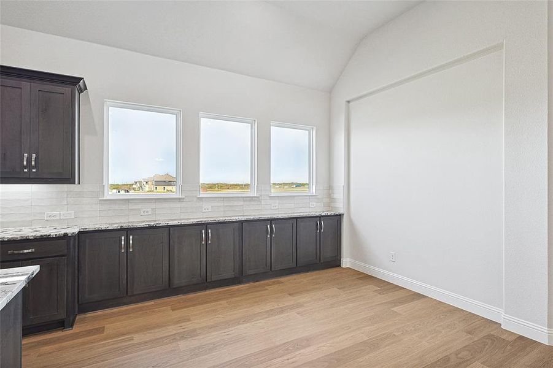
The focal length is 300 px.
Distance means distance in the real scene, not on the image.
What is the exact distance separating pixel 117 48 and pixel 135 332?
3.31 meters

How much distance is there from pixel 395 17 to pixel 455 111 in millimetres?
1647

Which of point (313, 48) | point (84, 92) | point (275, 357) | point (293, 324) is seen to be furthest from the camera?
point (313, 48)

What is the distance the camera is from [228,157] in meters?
4.60

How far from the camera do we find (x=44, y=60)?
339cm

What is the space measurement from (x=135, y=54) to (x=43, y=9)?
0.96m

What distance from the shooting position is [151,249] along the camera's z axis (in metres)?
3.53

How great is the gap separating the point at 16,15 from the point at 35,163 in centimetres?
162

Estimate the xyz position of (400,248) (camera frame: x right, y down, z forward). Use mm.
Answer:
(1717, 897, 4098)

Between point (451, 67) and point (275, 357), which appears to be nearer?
point (275, 357)

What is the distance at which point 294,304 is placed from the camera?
3453 mm

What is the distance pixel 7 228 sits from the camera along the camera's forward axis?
10.3 feet

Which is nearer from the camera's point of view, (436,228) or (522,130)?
(522,130)

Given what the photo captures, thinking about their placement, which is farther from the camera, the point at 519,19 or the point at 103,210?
the point at 103,210

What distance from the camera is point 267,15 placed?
3914mm

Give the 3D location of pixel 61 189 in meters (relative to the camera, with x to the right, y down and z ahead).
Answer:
(-2.49, 0.06, 3.42)

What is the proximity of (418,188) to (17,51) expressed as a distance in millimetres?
4983

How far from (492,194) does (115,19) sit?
15.2 feet

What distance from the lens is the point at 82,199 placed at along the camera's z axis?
3529 mm

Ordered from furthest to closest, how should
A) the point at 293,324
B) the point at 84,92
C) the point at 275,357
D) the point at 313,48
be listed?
the point at 313,48
the point at 84,92
the point at 293,324
the point at 275,357

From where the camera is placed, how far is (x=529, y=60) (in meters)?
2.69

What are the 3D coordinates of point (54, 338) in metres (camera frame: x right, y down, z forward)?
(-2.01, 1.40, 2.68)

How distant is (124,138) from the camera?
3883mm
